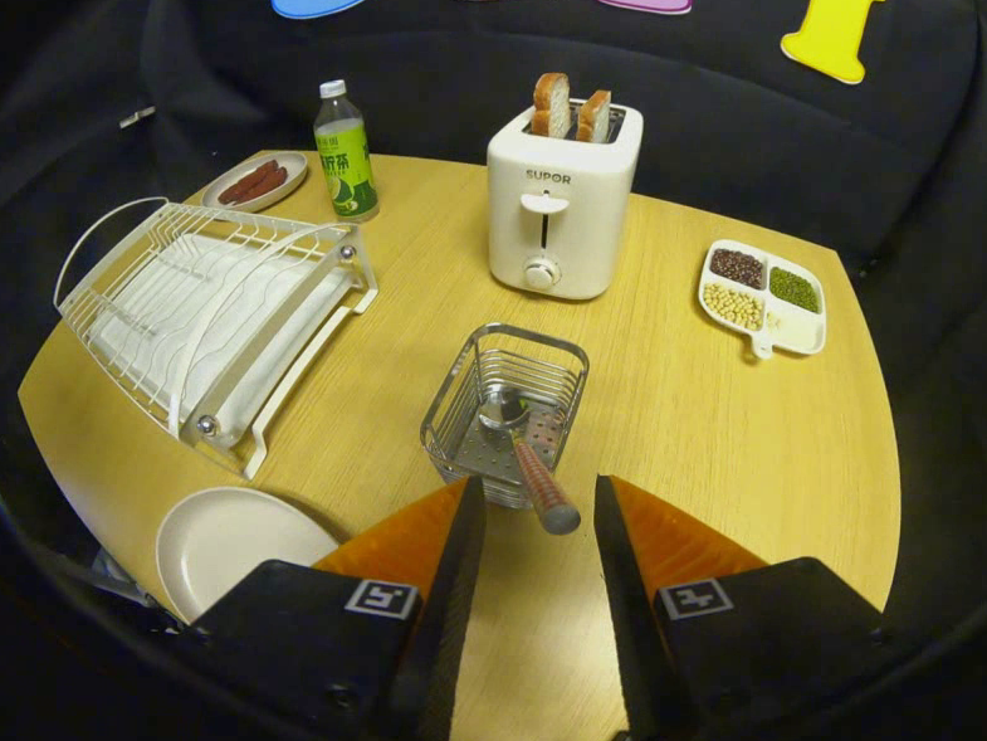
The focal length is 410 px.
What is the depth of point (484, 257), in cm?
42.6
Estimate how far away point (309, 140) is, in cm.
63.6
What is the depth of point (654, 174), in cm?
61.1
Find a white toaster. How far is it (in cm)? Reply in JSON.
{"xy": [558, 179], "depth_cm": 29.4}
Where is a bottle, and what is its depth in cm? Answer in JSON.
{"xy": [341, 128], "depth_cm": 36.8}
